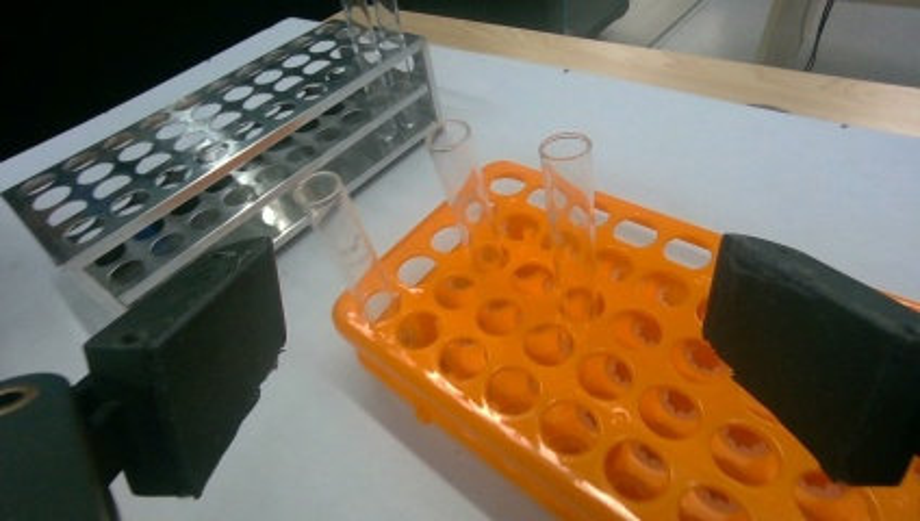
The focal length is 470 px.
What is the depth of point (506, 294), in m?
0.189
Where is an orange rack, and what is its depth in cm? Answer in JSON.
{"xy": [602, 409], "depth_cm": 15.1}
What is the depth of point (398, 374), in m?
0.180
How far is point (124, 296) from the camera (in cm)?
23.3
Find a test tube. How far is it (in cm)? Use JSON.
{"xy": [448, 140], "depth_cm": 15.3}
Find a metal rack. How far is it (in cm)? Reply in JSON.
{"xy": [176, 189], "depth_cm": 23.4}
